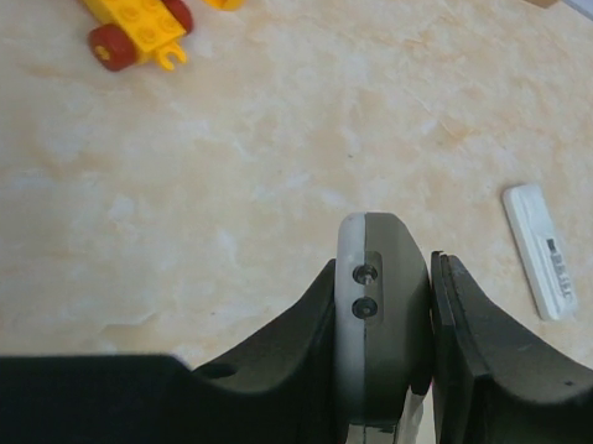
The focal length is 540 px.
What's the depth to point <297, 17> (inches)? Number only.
17.0
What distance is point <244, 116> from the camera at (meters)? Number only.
0.393
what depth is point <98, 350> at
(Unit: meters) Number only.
0.322
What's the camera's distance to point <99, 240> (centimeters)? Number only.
33.4
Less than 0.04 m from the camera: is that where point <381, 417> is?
no
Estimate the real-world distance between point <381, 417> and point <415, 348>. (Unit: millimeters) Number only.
15
